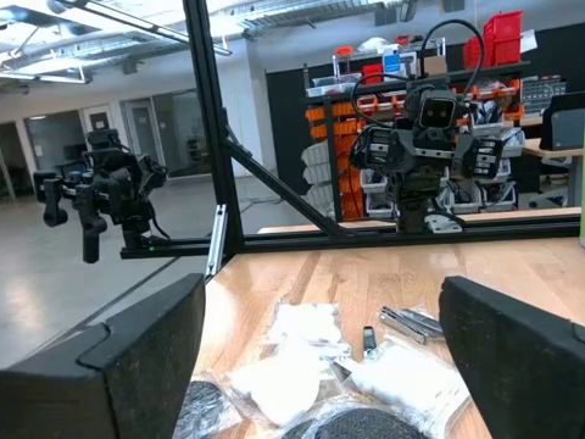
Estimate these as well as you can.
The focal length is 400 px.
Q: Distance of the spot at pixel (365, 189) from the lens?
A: I'd estimate 97 in.
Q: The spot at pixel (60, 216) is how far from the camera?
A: 29 in or so.
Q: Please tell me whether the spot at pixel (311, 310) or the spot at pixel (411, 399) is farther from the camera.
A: The spot at pixel (311, 310), it's more distant.
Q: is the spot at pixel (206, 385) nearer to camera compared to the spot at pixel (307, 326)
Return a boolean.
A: true
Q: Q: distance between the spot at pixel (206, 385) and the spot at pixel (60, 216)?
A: It's about 21 in.
